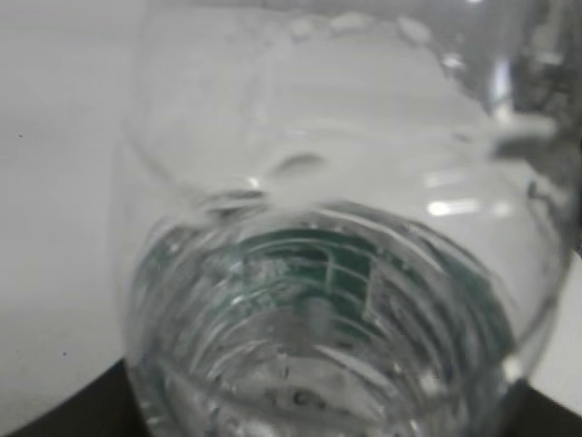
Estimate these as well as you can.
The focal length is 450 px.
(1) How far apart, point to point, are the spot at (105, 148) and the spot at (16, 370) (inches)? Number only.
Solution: 6.1
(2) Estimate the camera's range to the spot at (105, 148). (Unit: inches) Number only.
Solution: 11.0
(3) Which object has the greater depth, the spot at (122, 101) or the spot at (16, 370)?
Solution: spot at (122, 101)
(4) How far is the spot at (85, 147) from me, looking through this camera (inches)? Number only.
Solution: 11.0
